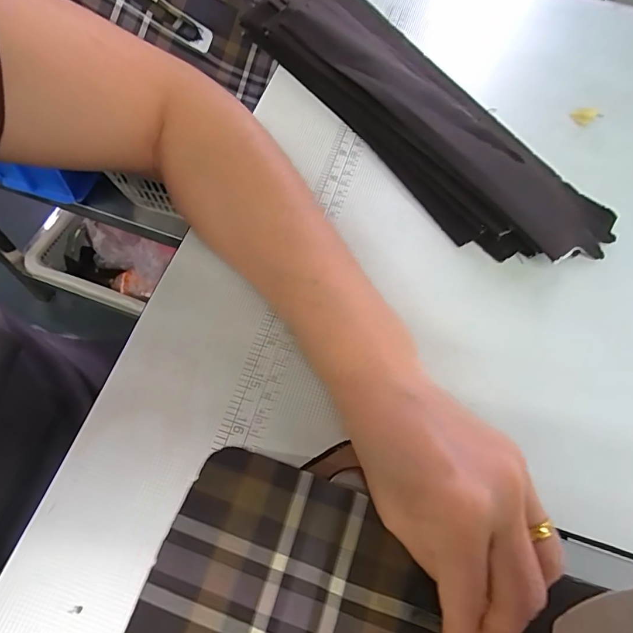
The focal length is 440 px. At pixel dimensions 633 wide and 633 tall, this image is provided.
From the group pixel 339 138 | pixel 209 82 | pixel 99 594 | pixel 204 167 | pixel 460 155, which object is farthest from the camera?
pixel 339 138

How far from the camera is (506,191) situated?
0.917ft

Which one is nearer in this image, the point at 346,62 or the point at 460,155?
the point at 460,155

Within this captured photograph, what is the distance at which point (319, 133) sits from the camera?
1.098 feet

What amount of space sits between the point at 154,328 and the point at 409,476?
0.16 meters

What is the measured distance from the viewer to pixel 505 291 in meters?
0.28

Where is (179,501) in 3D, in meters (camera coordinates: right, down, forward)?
(-0.065, 0.088, 0.210)

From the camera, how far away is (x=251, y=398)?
9.26 inches

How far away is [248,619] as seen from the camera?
0.629 feet

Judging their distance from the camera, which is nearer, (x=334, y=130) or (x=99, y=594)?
(x=99, y=594)

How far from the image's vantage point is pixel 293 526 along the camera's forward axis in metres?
0.21

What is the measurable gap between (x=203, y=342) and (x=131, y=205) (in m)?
0.41

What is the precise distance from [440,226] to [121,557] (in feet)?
0.83

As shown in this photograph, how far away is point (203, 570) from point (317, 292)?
13.6 cm

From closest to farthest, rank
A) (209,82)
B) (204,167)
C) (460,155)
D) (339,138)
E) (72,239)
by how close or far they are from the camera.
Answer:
1. (204,167)
2. (209,82)
3. (460,155)
4. (339,138)
5. (72,239)

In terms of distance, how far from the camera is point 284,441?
0.23 meters

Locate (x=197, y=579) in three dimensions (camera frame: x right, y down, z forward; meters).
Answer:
(-0.053, 0.116, 0.197)

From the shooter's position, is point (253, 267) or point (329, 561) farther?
point (253, 267)

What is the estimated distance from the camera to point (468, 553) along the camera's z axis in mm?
157

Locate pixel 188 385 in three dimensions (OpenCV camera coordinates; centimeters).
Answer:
(-6.9, 3.7, 23.6)

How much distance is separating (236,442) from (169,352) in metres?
0.06

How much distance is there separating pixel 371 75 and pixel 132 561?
0.34 meters

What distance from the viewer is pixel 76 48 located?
204 millimetres
